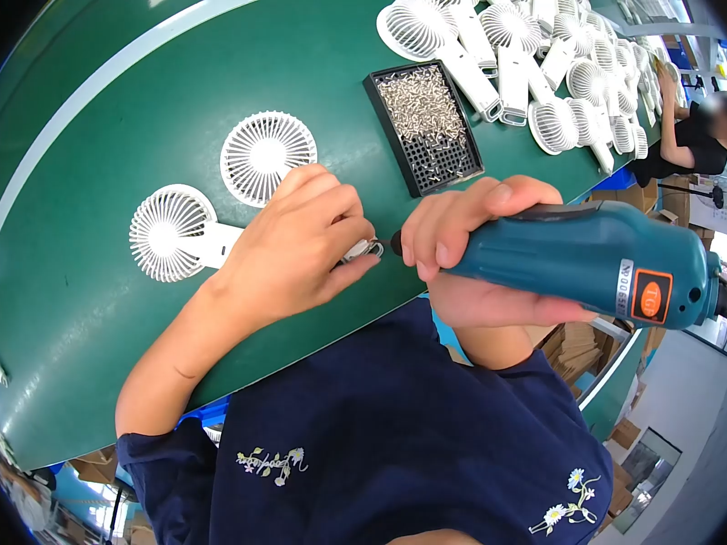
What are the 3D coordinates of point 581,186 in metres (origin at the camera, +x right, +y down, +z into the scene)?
(0.363, -0.147, 0.343)

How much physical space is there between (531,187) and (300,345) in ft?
0.880

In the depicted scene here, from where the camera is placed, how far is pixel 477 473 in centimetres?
16.9

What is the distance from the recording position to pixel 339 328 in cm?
30.7

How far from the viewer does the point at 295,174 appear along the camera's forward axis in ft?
0.657

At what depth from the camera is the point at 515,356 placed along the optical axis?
29.1 centimetres

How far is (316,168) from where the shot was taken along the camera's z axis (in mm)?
206

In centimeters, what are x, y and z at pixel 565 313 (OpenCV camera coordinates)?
(9.2, 1.9, 10.2)

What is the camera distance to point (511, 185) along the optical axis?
10.3 centimetres

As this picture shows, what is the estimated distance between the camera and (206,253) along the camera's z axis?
0.213 m

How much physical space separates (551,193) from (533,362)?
259 mm

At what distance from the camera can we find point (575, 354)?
82.8 centimetres

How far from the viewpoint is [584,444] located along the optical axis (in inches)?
6.47

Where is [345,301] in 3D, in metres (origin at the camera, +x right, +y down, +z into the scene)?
(-0.020, 0.032, 0.304)
